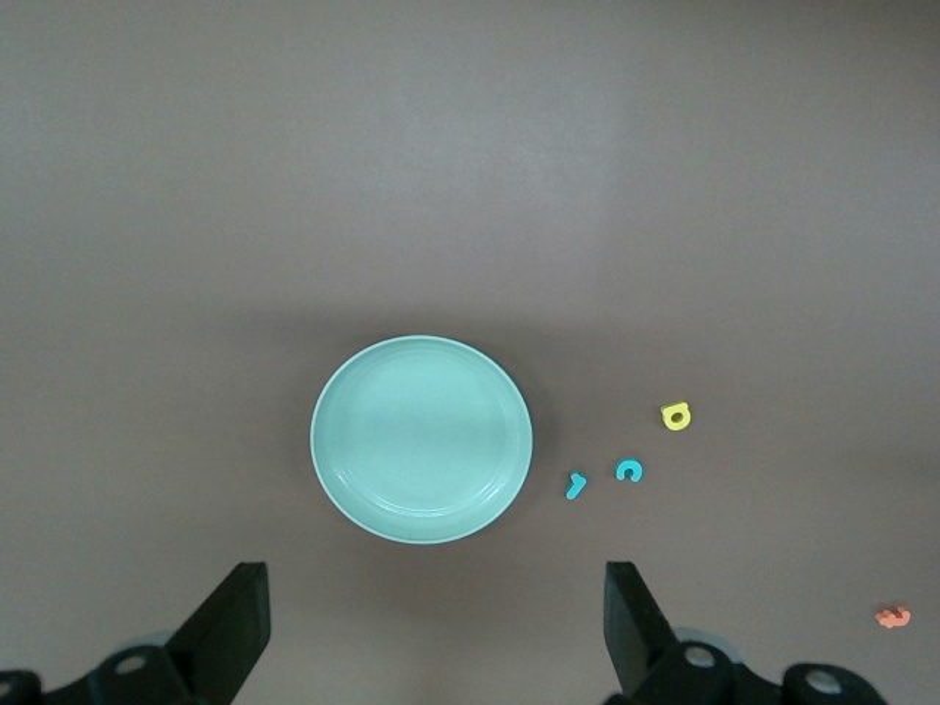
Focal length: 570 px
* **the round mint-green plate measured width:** 19.7 cm.
